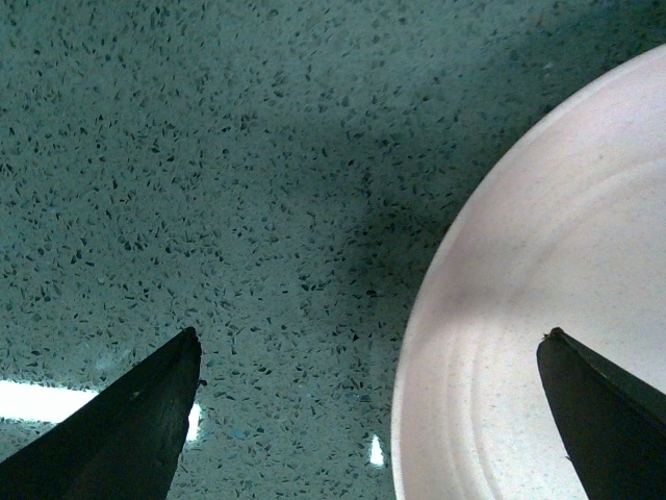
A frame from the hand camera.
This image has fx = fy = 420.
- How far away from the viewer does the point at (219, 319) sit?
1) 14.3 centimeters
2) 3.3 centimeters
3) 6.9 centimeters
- 1
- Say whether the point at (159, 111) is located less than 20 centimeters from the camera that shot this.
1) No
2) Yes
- 2
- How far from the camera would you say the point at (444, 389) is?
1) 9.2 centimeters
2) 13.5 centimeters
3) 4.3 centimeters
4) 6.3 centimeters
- 2
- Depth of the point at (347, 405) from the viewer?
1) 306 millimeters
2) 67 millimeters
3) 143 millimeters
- 3
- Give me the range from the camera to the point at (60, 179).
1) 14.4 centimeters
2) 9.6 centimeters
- 1
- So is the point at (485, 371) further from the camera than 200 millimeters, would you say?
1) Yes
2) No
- 2
